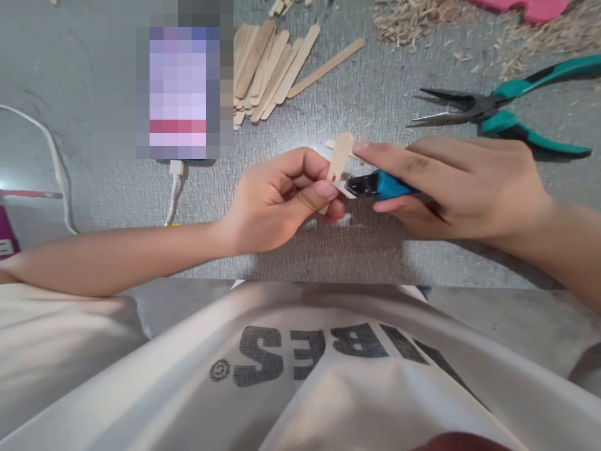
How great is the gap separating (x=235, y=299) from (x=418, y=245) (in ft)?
0.711

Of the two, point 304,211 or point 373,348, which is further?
point 373,348

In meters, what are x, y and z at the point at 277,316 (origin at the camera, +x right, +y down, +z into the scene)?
(-0.027, 0.135, 0.225)

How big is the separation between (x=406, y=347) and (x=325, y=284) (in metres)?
0.133

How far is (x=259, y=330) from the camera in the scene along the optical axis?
0.648ft

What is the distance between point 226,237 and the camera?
0.159m

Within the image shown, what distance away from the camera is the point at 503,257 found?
0.243 meters

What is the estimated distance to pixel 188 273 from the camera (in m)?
0.245

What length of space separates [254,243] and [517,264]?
28.0 cm

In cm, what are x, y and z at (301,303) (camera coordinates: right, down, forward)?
(-0.1, 13.2, 26.1)

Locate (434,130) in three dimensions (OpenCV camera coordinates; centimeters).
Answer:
(12.7, -12.2, 21.4)

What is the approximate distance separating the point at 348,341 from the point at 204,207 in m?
0.231

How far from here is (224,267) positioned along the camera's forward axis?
24.3 centimetres

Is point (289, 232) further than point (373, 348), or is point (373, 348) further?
point (373, 348)

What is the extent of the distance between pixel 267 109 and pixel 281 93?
0.076ft

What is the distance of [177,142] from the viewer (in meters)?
0.217

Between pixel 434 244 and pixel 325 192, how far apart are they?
0.166 metres

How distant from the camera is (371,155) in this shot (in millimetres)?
146

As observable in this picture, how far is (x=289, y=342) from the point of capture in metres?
0.196

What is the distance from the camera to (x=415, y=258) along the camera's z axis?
24.1 centimetres
